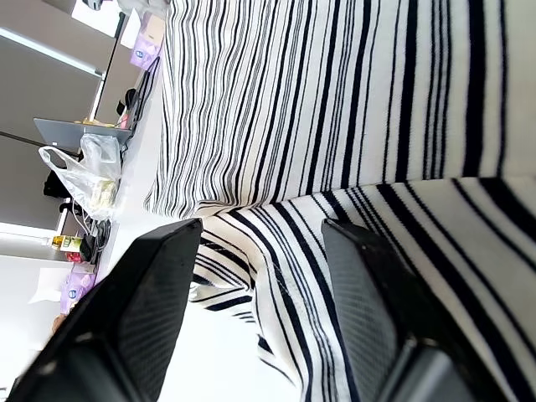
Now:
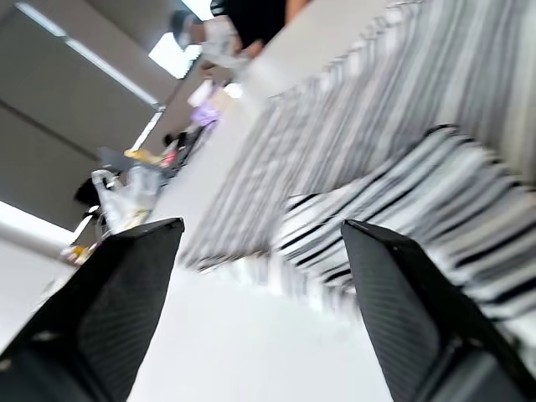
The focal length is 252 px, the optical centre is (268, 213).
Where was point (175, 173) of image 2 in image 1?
[132, 133]
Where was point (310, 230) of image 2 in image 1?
moved
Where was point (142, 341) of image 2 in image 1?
on the gripper
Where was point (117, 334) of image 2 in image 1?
on the gripper
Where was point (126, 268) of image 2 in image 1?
on the gripper
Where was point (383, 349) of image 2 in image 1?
on the gripper
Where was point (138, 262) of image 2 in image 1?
on the gripper
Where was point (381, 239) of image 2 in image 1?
on the gripper
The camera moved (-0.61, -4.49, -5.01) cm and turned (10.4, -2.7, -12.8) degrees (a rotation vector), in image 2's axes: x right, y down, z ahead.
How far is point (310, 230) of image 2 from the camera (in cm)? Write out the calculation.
Same point in image 1: it moved, so can't triangulate
Depth by eye ≈ 17.8 cm
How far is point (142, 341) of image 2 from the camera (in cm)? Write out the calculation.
Same point in image 1: it moves with the camera, so can't triangulate
Depth by eye ≈ 7.2 cm
